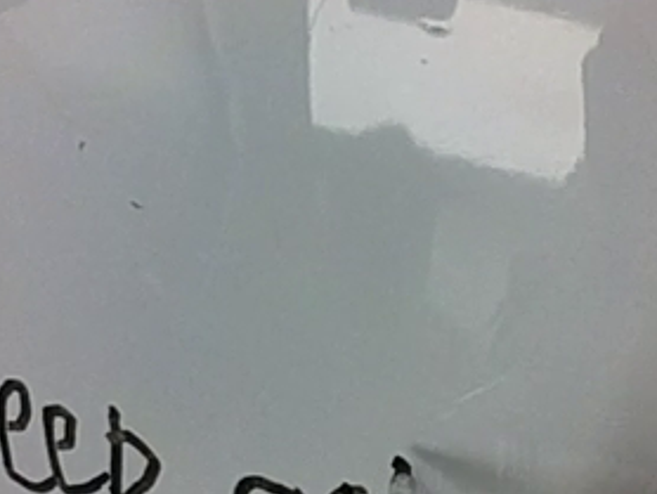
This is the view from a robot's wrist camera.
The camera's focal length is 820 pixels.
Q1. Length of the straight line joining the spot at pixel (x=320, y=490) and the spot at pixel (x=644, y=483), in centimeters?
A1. Around 6.3 cm, point to point.

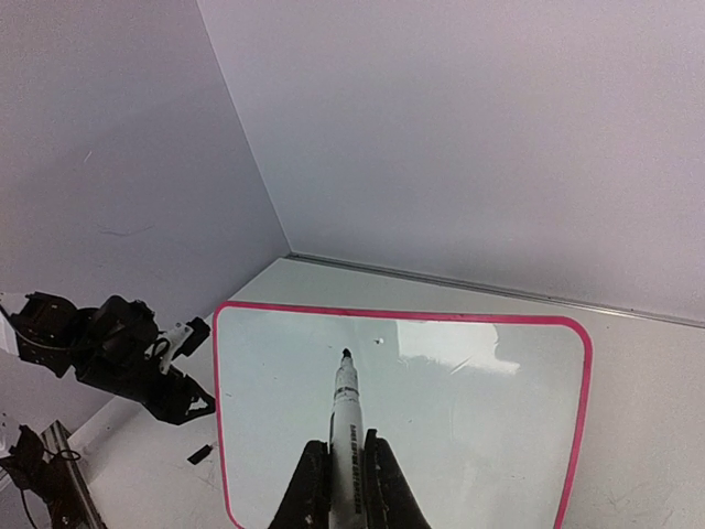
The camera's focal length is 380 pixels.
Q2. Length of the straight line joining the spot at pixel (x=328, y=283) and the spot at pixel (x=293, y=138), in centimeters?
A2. Around 32.7 cm, point to point.

